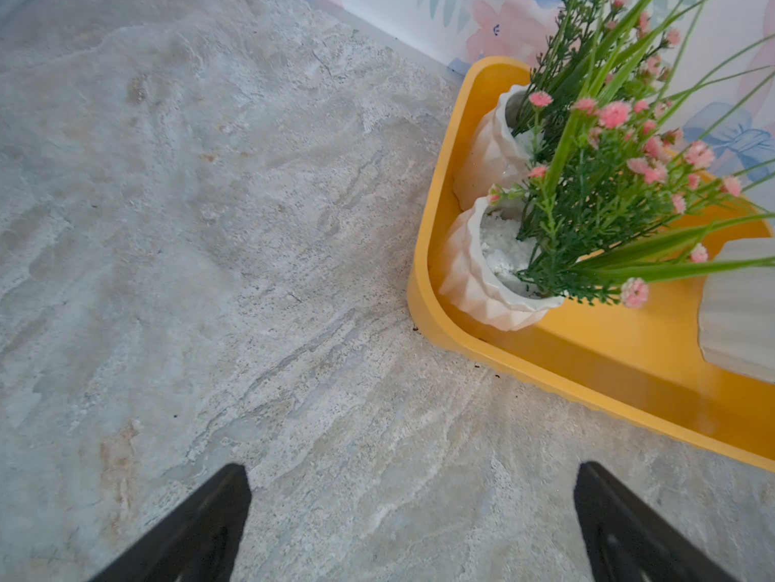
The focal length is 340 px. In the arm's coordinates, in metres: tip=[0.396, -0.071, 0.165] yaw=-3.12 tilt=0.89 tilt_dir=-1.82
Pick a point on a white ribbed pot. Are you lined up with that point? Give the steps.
White ribbed pot: pixel (473, 288)
Where the gripper would land if lowered vertically: (343, 448)
Error right in the picture ≈ 0.068 m
Error up in the picture ≈ 0.090 m
Picture right, in the arm's axes = (cos(yaw), sin(yaw)) = (cos(-3.12), sin(-3.12)) = (-1.000, -0.022)
Picture up, in the arm's axes = (-sin(yaw), cos(yaw)) = (0.022, -1.000)
Move = error right × picture right + error up × picture up = 0.068 × (-1.000, -0.022) + 0.090 × (0.022, -1.000) = (-0.066, -0.091) m
New position = tip + move = (0.396, -0.071) + (-0.066, -0.091) = (0.330, -0.162) m
Length of the move = √((-0.066)² + (-0.091)²) = 0.112 m
Lined up (within 0.02 m)? 0.112 ≥ 0.02, so no
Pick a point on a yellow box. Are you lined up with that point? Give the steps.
Yellow box: pixel (618, 358)
Where the gripper would land if lowered vertically: (343, 448)
Error right in the picture ≈ 0.248 m
Error up in the picture ≈ 0.067 m
Picture right, in the arm's axes = (cos(yaw), sin(yaw)) = (cos(-3.12), sin(-3.12)) = (-1.000, -0.022)
Picture up, in the arm's axes = (-sin(yaw), cos(yaw)) = (0.022, -1.000)
Move = error right × picture right + error up × picture up = 0.248 × (-1.000, -0.022) + 0.067 × (0.022, -1.000) = (-0.247, -0.072) m
New position = tip + move = (0.396, -0.071) + (-0.247, -0.072) = (0.149, -0.143) m
Length of the move = √((-0.247)² + (-0.072)²) = 0.257 m
Lined up (within 0.02 m)? 0.257 ≥ 0.02, so no
